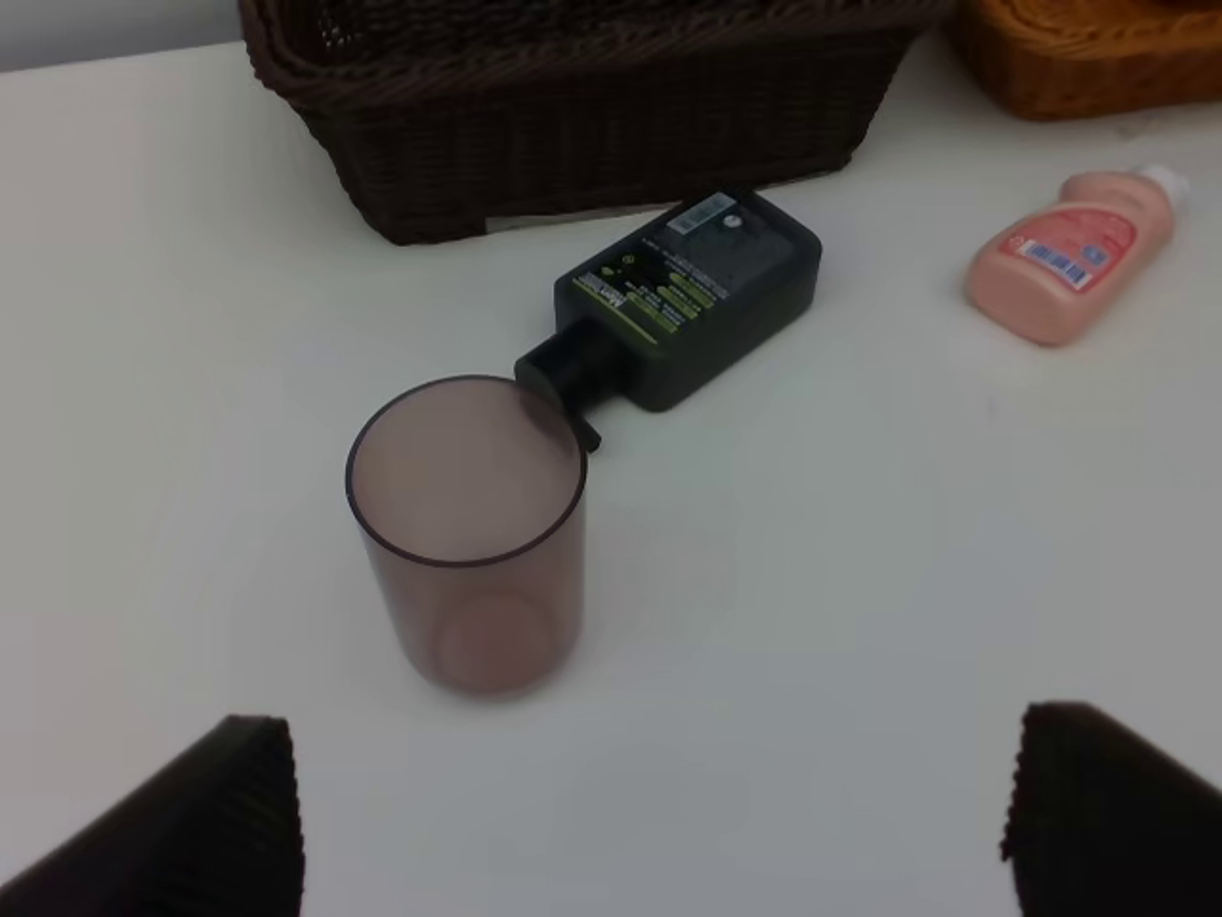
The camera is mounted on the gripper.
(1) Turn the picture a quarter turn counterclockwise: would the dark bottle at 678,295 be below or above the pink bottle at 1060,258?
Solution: Below
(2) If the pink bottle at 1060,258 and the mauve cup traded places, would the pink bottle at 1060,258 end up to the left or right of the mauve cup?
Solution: Left
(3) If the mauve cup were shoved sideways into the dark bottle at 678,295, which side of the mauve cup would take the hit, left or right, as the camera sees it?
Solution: Right
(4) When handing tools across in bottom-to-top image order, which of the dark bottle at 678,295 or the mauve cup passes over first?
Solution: The mauve cup
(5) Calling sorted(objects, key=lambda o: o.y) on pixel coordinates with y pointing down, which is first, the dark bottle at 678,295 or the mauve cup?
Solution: The dark bottle
